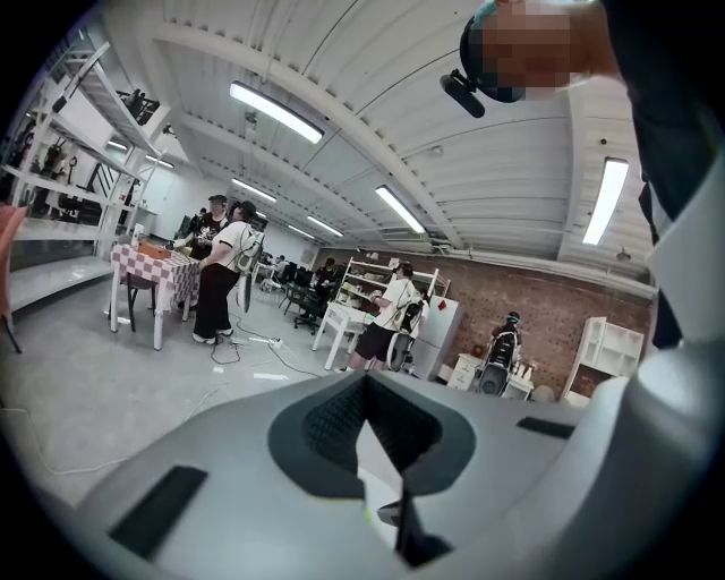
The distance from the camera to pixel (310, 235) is 489 centimetres.
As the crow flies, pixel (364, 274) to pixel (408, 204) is 231 centimetres.
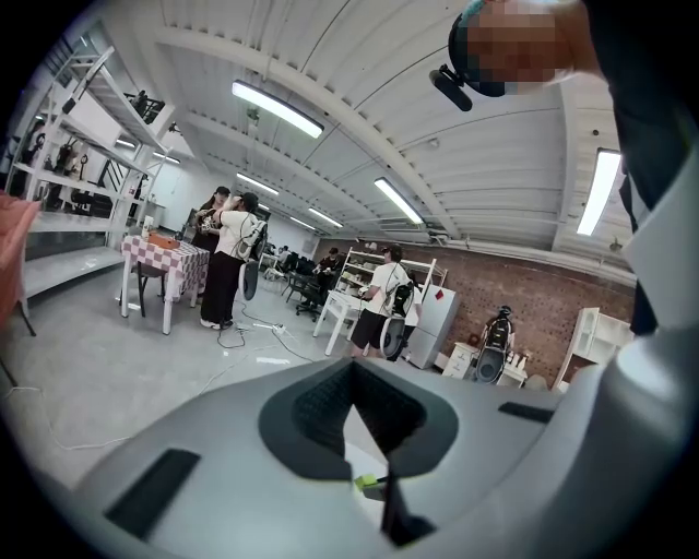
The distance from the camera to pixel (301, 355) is 177 centimetres.
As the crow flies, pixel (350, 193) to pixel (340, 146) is 142 centimetres.
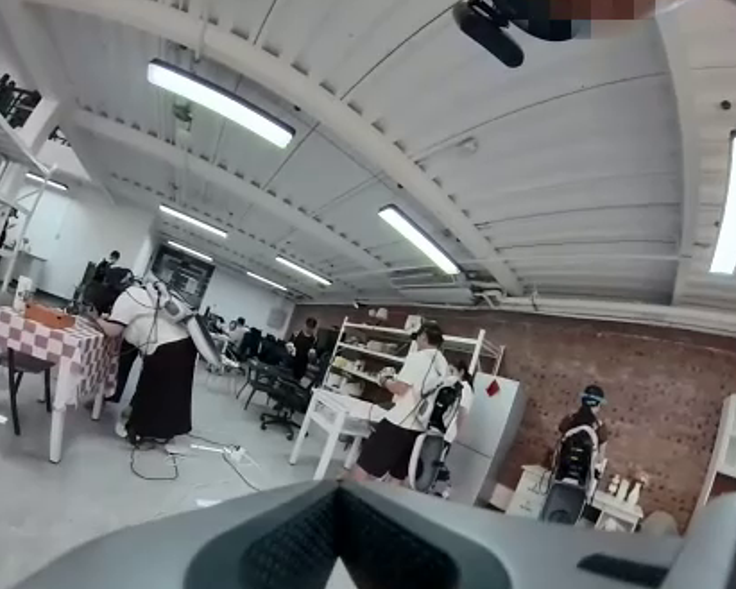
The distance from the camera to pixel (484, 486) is 224 centimetres.
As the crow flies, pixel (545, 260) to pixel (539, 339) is 95 centimetres.
